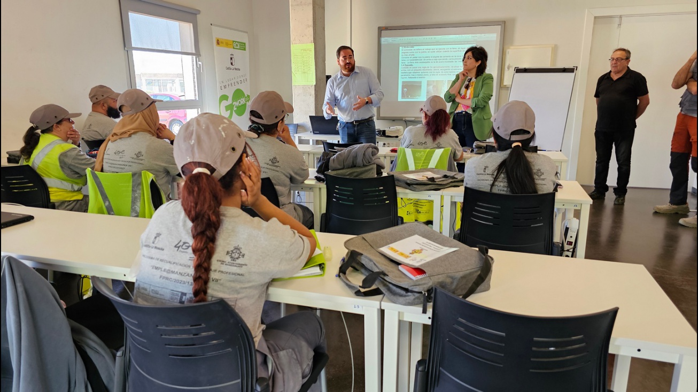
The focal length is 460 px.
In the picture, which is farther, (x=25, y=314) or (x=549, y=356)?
(x=25, y=314)

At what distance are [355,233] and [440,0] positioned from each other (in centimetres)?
464

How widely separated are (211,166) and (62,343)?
69 cm

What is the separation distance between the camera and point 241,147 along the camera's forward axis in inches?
53.9

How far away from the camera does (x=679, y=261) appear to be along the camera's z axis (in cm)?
299

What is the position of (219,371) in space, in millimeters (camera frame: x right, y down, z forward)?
(-344, 466, 1229)

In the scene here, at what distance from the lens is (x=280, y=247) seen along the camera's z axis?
4.12ft

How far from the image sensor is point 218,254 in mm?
1207

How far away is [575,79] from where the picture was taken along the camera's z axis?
5867 millimetres

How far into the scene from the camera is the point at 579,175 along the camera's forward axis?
20.4 feet

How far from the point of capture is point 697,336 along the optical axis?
1.53 ft

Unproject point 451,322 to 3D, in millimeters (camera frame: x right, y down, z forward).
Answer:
(255, 314, 1149)

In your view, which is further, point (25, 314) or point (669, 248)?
point (669, 248)

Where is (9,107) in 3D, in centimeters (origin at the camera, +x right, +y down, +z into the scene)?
(-289, -76, 393)

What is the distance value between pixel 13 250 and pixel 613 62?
542 centimetres

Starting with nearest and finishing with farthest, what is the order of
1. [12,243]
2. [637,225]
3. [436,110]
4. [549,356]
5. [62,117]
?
[549,356], [12,243], [62,117], [436,110], [637,225]

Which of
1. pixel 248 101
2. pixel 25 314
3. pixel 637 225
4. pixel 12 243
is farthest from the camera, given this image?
pixel 248 101

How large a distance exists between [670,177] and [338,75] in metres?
4.45

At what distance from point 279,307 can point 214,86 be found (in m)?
4.65

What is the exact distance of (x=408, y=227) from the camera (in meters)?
1.62

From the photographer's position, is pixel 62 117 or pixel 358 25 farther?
pixel 358 25

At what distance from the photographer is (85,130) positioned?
4.10m

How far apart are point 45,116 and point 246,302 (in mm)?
2520
